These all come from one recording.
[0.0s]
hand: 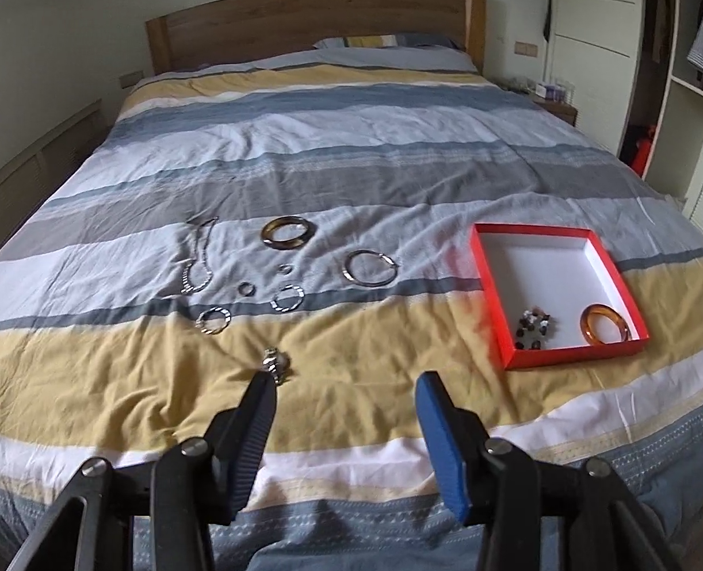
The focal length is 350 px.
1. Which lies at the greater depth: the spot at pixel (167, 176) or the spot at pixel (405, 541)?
Looking at the spot at pixel (167, 176) and the spot at pixel (405, 541), the one further back is the spot at pixel (167, 176).
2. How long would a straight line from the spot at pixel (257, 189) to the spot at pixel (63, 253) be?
Straight-line distance, the spot at pixel (257, 189) to the spot at pixel (63, 253): 0.406 m.
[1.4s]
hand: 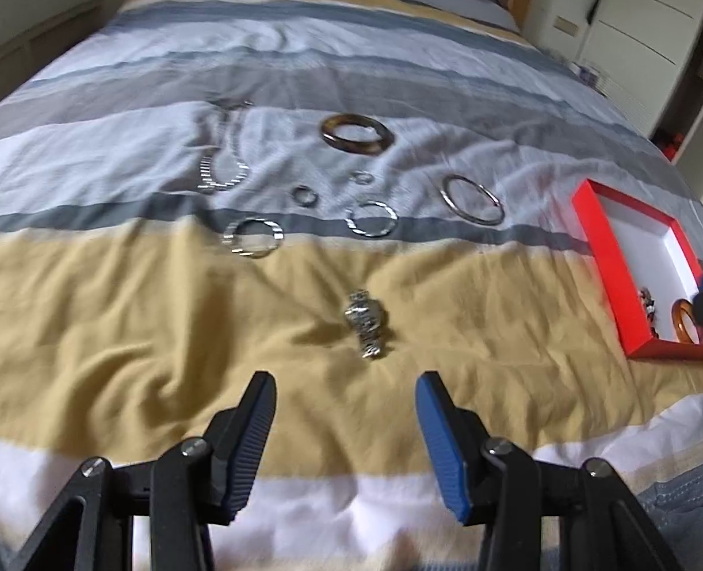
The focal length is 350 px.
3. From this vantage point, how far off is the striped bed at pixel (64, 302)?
Measured from the camera, the striped bed at pixel (64, 302) is 0.189 m away.
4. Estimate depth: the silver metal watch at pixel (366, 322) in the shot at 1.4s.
The distance between the lens and the silver metal watch at pixel (366, 322) in the shot at 1.4s is 0.221 m.
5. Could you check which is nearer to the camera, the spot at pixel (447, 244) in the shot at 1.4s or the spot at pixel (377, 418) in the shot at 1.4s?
Comparing how far the spot at pixel (447, 244) in the shot at 1.4s and the spot at pixel (377, 418) in the shot at 1.4s are from the camera, the nearer is the spot at pixel (377, 418) in the shot at 1.4s.
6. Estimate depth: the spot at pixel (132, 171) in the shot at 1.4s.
The spot at pixel (132, 171) in the shot at 1.4s lies at roughly 0.269 m from the camera.
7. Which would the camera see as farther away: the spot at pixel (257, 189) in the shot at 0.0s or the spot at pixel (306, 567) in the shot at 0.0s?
In terms of distance to the camera, between the spot at pixel (257, 189) in the shot at 0.0s and the spot at pixel (306, 567) in the shot at 0.0s the larger belongs to the spot at pixel (257, 189) in the shot at 0.0s.
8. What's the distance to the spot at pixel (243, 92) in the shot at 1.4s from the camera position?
The range from the camera to the spot at pixel (243, 92) in the shot at 1.4s is 0.393 m.
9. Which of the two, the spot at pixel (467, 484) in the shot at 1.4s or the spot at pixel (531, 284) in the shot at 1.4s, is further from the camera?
Between the spot at pixel (467, 484) in the shot at 1.4s and the spot at pixel (531, 284) in the shot at 1.4s, the object deeper in the scene is the spot at pixel (531, 284) in the shot at 1.4s.
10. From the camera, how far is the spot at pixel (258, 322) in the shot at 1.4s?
The spot at pixel (258, 322) in the shot at 1.4s appears at a camera distance of 0.206 m.
